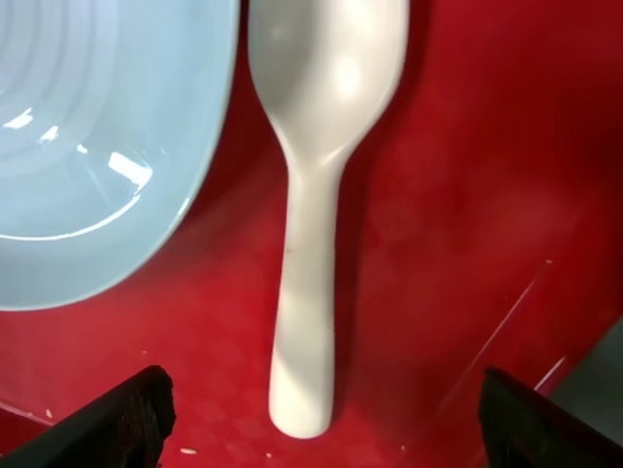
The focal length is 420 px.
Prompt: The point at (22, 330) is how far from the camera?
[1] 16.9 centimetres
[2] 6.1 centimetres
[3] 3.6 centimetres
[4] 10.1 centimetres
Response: 1

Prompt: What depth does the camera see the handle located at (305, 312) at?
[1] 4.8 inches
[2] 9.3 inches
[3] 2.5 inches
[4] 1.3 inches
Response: 1

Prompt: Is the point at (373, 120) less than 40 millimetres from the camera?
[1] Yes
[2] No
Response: 2

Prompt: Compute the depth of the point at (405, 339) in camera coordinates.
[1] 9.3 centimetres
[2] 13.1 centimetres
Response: 2

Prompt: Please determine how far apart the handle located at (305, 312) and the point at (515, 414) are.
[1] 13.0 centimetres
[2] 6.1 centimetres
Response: 2

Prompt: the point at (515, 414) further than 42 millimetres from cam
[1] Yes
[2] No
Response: 1

